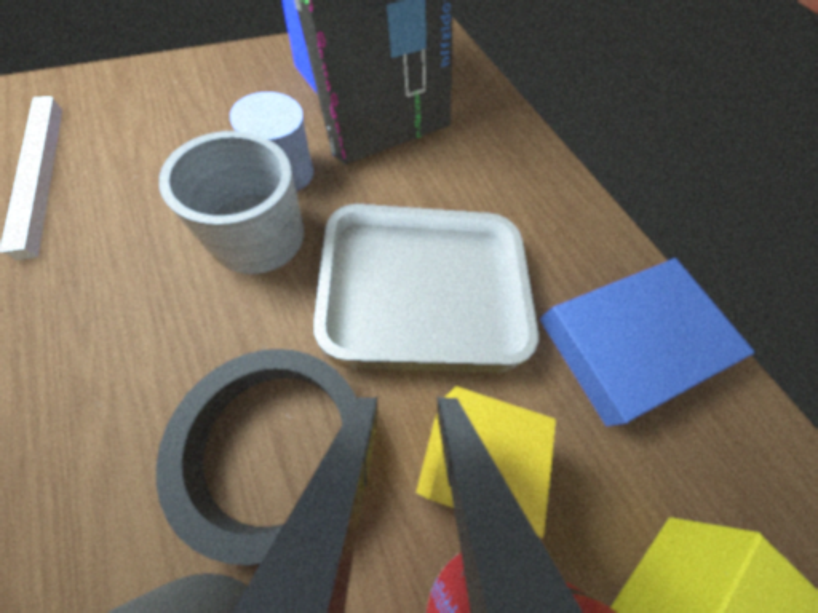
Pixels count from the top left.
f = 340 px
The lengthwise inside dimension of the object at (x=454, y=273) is 4.9 in.
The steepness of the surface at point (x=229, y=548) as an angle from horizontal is 0°.
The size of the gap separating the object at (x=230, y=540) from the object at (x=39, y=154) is 6.1 in.
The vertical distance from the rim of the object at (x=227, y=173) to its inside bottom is 1.9 in.
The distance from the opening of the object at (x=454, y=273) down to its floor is 0.6 in.
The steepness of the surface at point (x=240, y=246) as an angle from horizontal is 88°.
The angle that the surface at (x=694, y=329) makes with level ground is 0°.
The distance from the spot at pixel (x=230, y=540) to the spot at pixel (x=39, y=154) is 11.7 in.
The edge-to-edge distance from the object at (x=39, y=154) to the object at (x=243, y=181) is 4.0 in.
